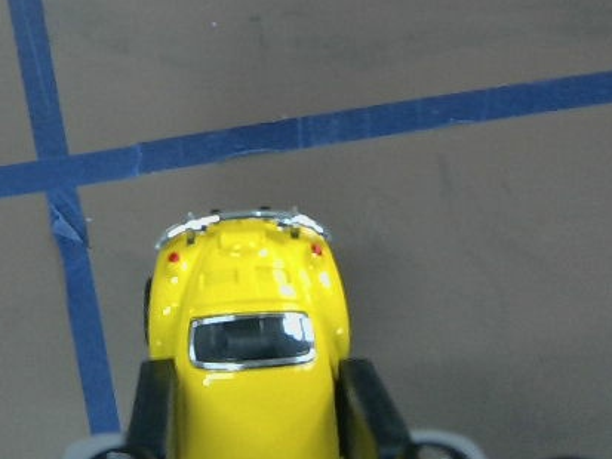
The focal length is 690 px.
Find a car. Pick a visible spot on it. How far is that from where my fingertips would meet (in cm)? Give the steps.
Where the fingertips would meet: pixel (256, 405), depth ≈ 16.0 cm
Car: pixel (246, 304), depth ≈ 15.0 cm
Ahead = object depth − fingertip depth = 15.0 − 16.0 = -1.0 cm
Right of the fingertips ≈ -0.3 cm
Down from the fingertips ≈ -2.6 cm
Distance = √(ahead² + right² + down²) = √((-1.0)² + (-0.3)² + (-2.6)²) = 2.8 cm
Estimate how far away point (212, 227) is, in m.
0.166
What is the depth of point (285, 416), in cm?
14.5
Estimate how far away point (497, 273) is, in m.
0.220
